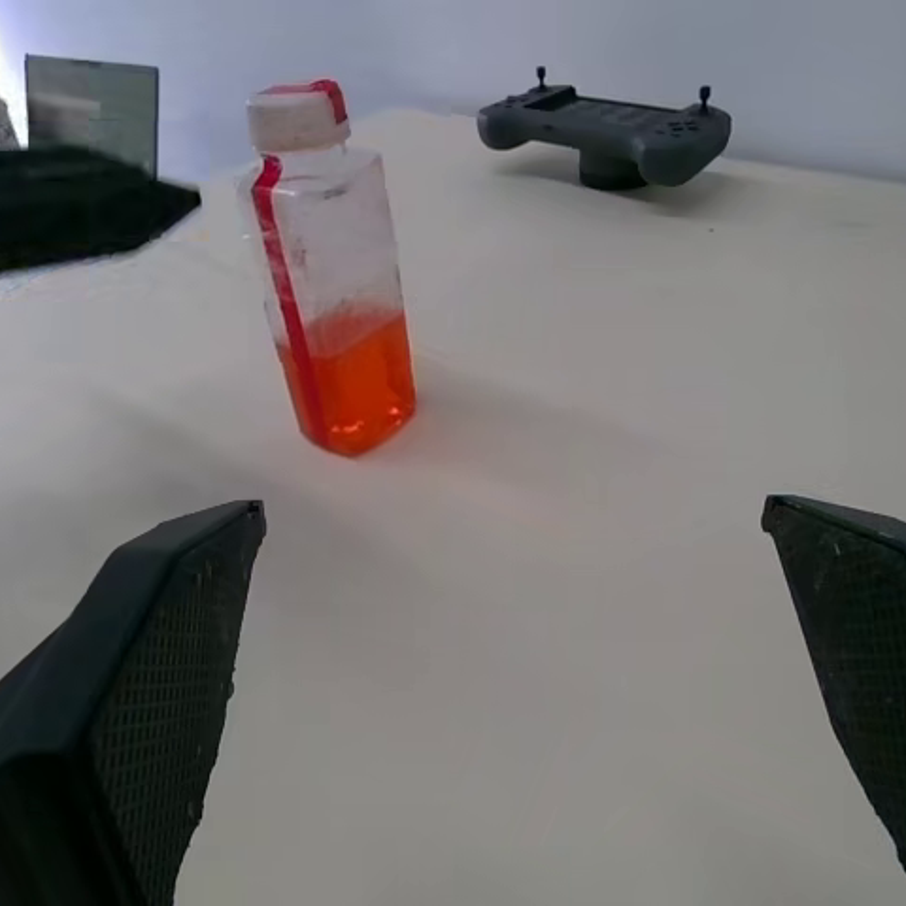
Q: To approach the red strip, should a gripper at the image's centre head left or right in the picture?
A: Left.
Q: Should a planner that only sees the left half of the picture be able to grasp the red strip?
A: Yes.
